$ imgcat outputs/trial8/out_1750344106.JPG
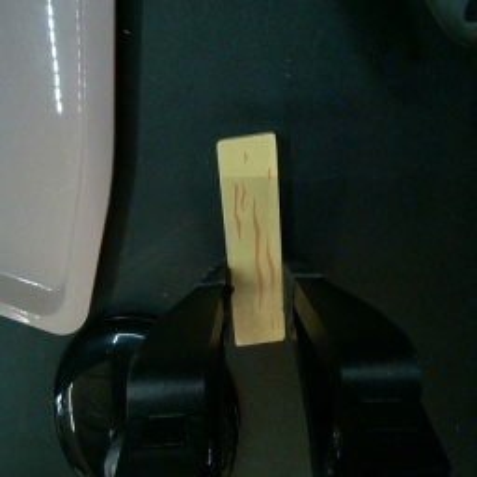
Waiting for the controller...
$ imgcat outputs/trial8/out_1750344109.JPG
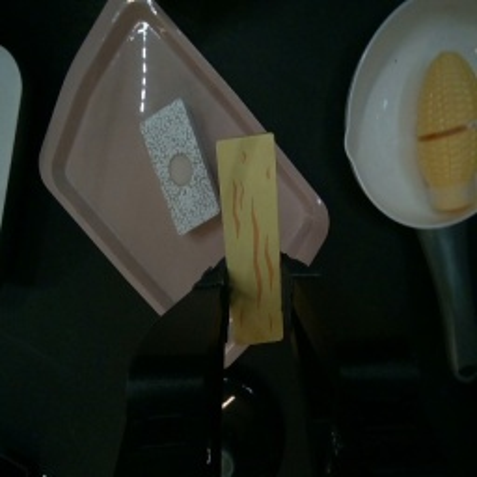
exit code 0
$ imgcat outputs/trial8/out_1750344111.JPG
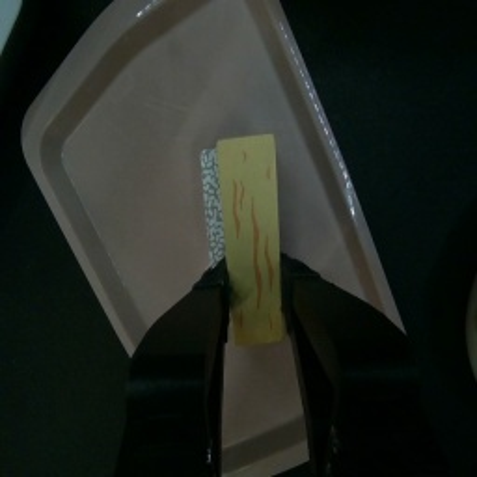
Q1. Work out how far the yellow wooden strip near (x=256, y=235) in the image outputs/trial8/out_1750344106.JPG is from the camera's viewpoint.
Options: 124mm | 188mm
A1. 124mm

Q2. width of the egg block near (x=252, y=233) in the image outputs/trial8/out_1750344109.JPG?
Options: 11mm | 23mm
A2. 23mm

